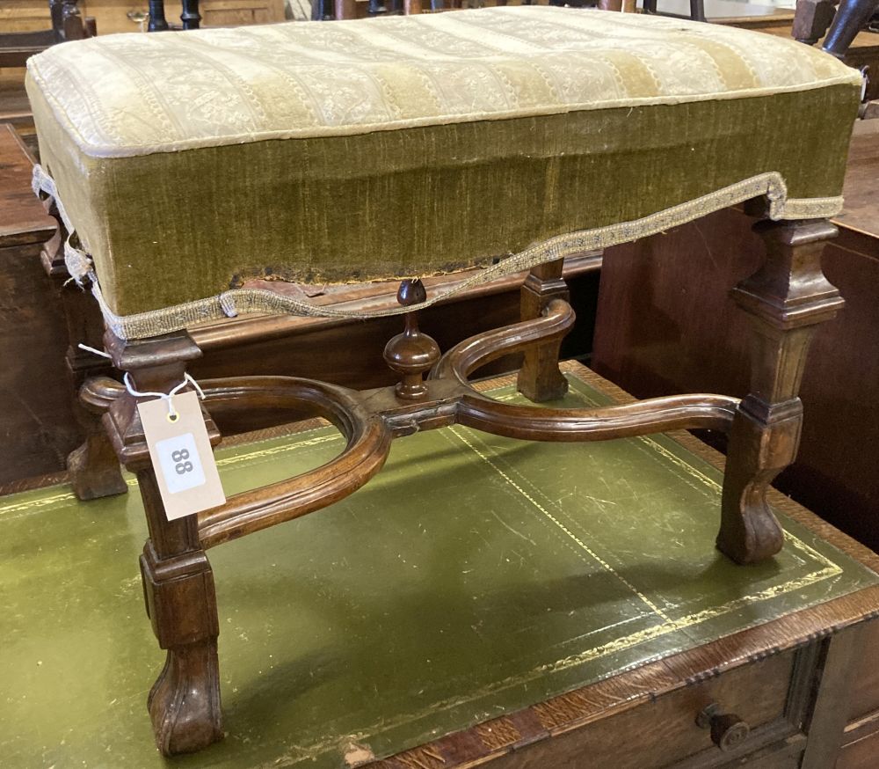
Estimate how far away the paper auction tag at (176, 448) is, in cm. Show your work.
Opposite edges: (166, 399), (196, 514)
Physical span ≈ 8.4 cm
Span in the image = √((196 − 166)² + (514 − 399)²) = 119 px
Focal length ≈ 910 px
Distance from the camera = focal length × physical span / span in the image = 910 × 8.4 / 119 = 64.2 cm
